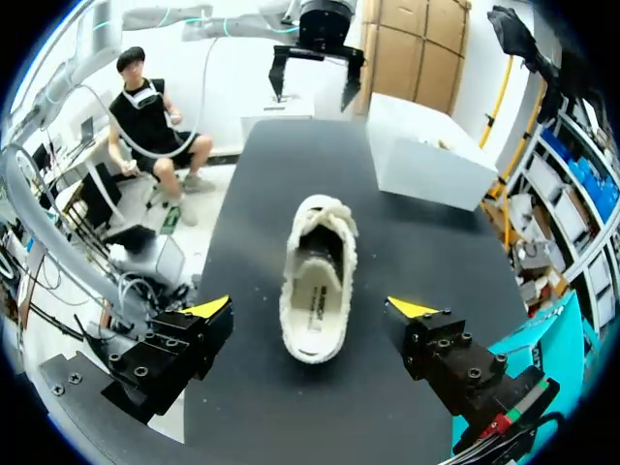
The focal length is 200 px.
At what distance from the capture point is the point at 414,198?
43.7 cm

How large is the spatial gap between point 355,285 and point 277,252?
0.134 m

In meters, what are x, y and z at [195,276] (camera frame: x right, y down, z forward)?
(-0.584, 0.236, 0.904)

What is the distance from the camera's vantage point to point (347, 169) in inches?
19.25

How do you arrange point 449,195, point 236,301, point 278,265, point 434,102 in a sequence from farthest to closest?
point 434,102 → point 449,195 → point 278,265 → point 236,301

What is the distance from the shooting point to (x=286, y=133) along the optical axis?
1.990 ft

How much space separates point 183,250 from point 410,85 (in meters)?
1.925

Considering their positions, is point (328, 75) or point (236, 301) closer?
point (236, 301)

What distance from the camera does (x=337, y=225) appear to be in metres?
0.266

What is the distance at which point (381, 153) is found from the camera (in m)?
0.446

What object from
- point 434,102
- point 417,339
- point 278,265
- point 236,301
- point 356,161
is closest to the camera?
point 417,339

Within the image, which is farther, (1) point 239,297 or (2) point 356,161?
(2) point 356,161

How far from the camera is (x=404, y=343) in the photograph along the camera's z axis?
0.241ft

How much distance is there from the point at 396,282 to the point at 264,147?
482 millimetres

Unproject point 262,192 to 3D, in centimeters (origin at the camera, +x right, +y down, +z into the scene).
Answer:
(-10.3, -8.0, 42.2)

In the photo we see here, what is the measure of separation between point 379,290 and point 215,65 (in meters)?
1.776

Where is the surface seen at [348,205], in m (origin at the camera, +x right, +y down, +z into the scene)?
(0.075, -0.048, 0.407)

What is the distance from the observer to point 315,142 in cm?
56.9

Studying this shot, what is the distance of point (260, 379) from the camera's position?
0.673ft

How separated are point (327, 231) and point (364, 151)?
0.381 m

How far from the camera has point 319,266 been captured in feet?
0.750

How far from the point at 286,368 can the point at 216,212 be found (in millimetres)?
1367

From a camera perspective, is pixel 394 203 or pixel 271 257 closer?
pixel 271 257
